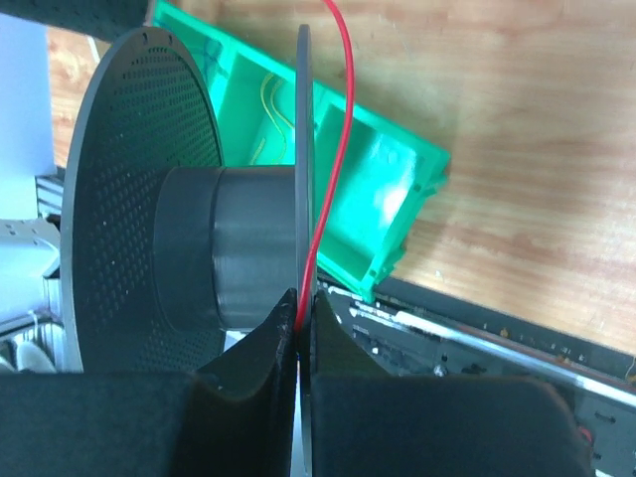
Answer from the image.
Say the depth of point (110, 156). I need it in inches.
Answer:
Its depth is about 5.2 inches.
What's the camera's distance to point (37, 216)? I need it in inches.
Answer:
34.1 inches or so.
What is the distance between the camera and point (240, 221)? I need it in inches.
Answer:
That's 6.3 inches.
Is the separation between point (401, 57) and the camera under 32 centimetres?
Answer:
no
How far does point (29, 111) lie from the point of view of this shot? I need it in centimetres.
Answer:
It's roughly 79.7 centimetres from the lens.
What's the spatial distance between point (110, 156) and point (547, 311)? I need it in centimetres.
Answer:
Straight line: 38.9 centimetres.
